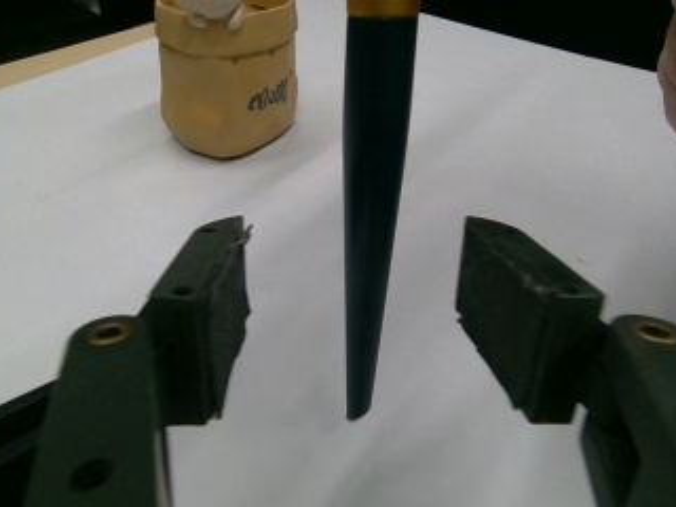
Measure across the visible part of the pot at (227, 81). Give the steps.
Physical size ≈ 7.6 cm
Edges: (161, 80), (296, 80)
Apparent size = 296 - 161 = 135 px
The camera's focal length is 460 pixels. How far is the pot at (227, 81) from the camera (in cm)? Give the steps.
Depth = focal length * physical size / apparent size = 460 * 7.6 / 135 = 25.9 cm
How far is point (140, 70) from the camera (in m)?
0.358
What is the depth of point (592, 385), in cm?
7.5
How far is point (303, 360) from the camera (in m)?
0.176
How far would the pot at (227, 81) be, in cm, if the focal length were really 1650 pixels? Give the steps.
Depth = focal length * physical size / apparent size = 1650 * 7.6 / 135 = 92.9 cm
